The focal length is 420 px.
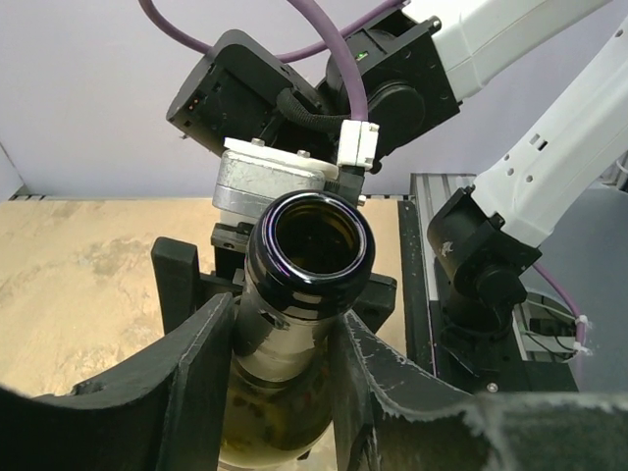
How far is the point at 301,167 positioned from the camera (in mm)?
170

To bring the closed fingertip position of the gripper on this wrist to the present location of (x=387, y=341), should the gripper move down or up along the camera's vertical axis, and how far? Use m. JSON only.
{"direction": "down", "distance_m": 0.089}

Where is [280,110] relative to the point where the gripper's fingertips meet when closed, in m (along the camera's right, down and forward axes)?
(-0.009, -0.100, 0.105)

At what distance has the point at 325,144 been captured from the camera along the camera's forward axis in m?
0.267

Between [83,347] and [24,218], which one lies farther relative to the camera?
[24,218]

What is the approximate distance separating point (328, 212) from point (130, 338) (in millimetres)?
452

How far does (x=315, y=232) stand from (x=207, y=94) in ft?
0.537

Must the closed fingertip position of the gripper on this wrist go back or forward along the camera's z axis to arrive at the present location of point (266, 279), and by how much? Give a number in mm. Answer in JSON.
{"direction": "back", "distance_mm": 52}

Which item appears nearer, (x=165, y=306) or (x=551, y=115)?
(x=165, y=306)

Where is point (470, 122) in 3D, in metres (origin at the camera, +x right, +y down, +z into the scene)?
(0.228, -0.165, 0.622)

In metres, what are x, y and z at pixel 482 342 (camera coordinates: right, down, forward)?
(0.169, 0.108, 0.428)

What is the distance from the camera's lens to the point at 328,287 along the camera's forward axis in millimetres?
94

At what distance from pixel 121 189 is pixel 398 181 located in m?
0.506

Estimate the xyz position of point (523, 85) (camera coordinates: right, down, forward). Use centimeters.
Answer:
(28.5, -20.4, 58.0)

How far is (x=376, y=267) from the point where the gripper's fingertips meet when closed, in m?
0.407

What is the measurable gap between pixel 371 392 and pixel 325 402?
3.10 inches

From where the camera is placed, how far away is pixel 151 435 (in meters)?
0.067

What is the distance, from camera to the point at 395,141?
0.840 feet

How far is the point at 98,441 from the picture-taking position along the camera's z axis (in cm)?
5.0

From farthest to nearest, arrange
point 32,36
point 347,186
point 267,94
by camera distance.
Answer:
point 32,36, point 267,94, point 347,186

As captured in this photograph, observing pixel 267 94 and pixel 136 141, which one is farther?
pixel 136 141

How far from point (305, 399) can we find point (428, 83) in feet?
0.636

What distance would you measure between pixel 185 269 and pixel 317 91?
0.158 metres

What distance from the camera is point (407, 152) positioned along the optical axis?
66.8 centimetres

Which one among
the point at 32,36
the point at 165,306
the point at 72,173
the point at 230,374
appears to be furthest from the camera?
the point at 72,173

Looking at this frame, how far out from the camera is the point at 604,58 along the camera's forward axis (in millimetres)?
307

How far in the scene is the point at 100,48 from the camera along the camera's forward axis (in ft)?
2.013
